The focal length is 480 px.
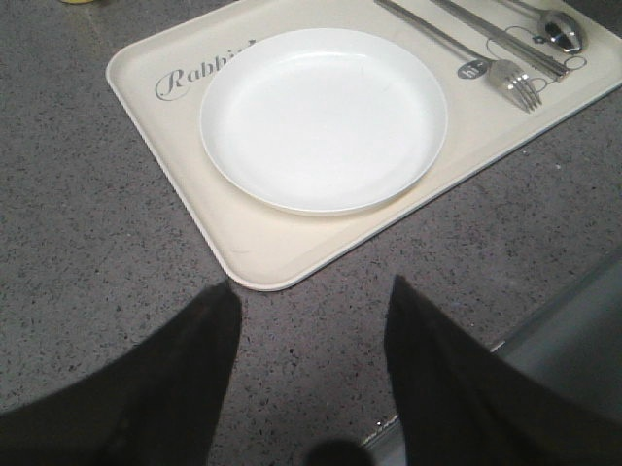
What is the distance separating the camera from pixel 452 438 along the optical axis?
0.08m

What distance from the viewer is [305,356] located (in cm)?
27.6

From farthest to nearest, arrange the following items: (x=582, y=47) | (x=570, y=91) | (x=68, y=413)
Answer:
(x=582, y=47) > (x=570, y=91) > (x=68, y=413)

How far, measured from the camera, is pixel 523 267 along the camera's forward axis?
30.0 cm

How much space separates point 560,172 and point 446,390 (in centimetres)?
30.0

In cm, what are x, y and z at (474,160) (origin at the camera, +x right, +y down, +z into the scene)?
(11.8, -3.7, 34.6)

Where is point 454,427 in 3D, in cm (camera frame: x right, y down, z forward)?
(2.4, 3.6, 8.1)

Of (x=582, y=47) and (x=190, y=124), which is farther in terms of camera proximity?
(x=582, y=47)

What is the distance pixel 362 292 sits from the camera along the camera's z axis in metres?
0.29

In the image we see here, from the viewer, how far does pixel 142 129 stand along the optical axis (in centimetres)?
35.9

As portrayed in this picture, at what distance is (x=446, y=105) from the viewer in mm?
360

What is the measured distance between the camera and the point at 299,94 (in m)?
0.39

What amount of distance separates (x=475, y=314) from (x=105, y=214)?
0.25 meters

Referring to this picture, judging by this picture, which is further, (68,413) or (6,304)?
(6,304)

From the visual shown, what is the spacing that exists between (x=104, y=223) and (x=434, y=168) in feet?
0.77

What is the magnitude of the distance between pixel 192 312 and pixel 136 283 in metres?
0.22

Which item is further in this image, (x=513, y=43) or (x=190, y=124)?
(x=513, y=43)

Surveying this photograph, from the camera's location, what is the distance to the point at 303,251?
12.29 inches

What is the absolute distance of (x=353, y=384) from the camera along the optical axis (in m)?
0.27

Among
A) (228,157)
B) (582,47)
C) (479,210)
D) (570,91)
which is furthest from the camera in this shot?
(582,47)

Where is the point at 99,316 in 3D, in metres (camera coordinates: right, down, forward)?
(-0.130, 0.065, 0.294)

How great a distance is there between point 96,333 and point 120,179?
0.380 ft

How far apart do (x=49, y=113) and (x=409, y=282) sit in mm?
314
